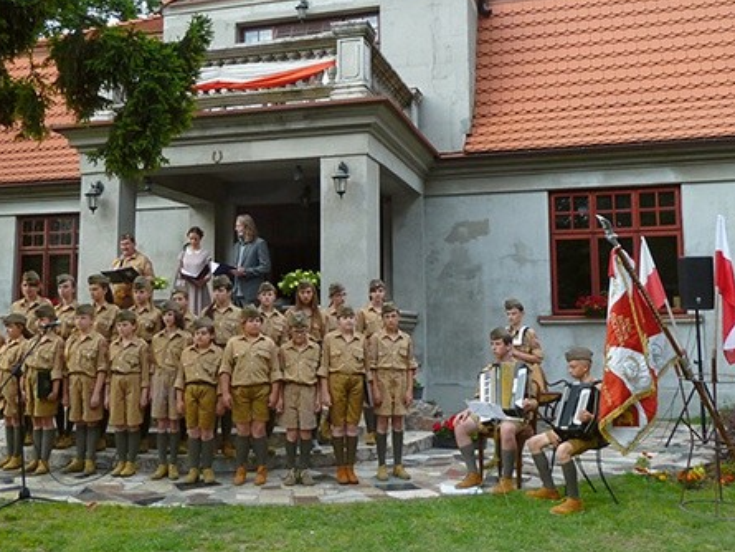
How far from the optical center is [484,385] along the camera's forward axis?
28.4ft

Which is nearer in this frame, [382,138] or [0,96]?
[0,96]

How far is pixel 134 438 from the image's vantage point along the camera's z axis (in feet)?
30.2

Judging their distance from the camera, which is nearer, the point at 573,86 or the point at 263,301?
the point at 263,301

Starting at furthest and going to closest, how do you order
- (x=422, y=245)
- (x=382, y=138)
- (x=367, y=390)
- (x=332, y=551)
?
(x=422, y=245) > (x=382, y=138) > (x=367, y=390) > (x=332, y=551)

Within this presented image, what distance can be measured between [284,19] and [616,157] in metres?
6.48

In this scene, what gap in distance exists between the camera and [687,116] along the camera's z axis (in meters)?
14.1

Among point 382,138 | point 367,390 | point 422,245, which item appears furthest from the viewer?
point 422,245

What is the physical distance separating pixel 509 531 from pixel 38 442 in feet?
17.0

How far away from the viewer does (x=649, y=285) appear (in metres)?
8.61

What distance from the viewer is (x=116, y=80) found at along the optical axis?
9030 mm

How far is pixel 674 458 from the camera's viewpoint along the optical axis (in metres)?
10.2

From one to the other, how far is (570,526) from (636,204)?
820 cm

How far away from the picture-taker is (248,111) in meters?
12.1

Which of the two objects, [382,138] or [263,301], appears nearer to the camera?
[263,301]

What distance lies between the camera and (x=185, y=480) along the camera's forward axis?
29.2 ft

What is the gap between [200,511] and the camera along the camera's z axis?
7.51 m

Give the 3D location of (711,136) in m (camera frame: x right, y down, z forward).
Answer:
(5.14, -2.10, 13.54)

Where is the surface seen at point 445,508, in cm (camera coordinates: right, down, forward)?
(64, 194, 760)

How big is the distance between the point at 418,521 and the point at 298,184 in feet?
28.5

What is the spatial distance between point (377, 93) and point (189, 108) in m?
4.24

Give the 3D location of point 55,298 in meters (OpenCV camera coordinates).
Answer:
(-6.06, 0.43, 16.93)

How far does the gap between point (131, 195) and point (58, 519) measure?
20.3 feet
